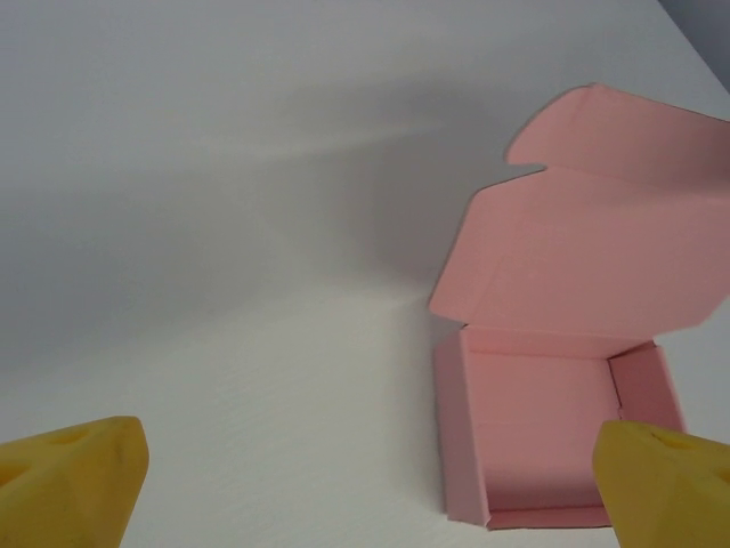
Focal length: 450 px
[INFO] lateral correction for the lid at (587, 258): right
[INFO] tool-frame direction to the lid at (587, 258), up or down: down
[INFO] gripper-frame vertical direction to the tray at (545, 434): down
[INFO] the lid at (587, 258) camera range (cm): 24.0
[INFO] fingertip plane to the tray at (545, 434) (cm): 15.0
